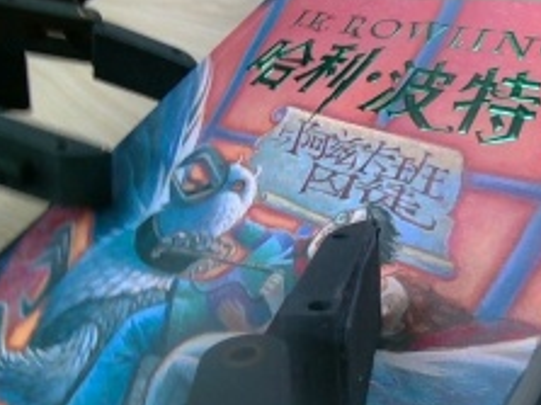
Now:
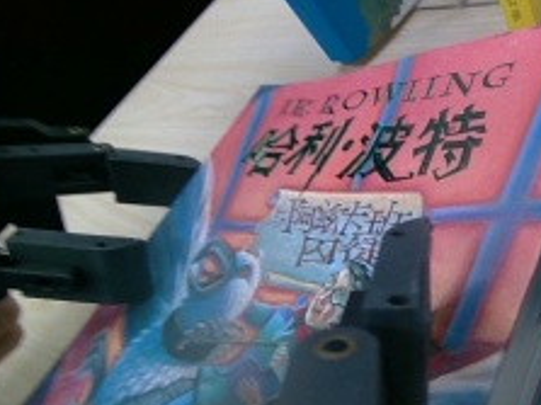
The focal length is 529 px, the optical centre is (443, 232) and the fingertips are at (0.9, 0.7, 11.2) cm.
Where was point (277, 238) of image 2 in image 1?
[280, 158]
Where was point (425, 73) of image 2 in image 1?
[475, 23]
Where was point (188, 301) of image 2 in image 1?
[168, 208]
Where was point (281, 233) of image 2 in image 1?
[286, 153]
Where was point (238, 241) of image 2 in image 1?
[234, 152]
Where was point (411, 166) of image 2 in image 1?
[450, 119]
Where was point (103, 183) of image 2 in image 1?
[83, 53]
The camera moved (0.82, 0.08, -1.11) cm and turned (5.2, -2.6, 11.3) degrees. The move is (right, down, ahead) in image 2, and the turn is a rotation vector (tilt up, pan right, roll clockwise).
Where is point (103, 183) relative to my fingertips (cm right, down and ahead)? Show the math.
Same point in image 1: (83, 53)
Lens distortion: small
With the camera's turn undone = (83, 53) rotated by (-5.2, 2.6, -11.3) degrees = (102, 176)
Shift in y = 176 − 183 = -7 px, too small to triangulate
Depth ≈ 22.7 cm
Right of the camera = (x − centre x) × depth ÷ focal length = (103 − 443) × 22.7 ÷ 529 = -14.6 cm
Down from the camera = (y − centre y) × depth ÷ focal length = (183 − 232) × 22.7 ÷ 529 = -2.1 cm
Offset = (right, down, depth) − fingertips = (-14.6, -2.1, 22.7) − (0.9, 0.7, 11.2) = (-15.5, -2.8, 11.5) cm
Between the fingers? no
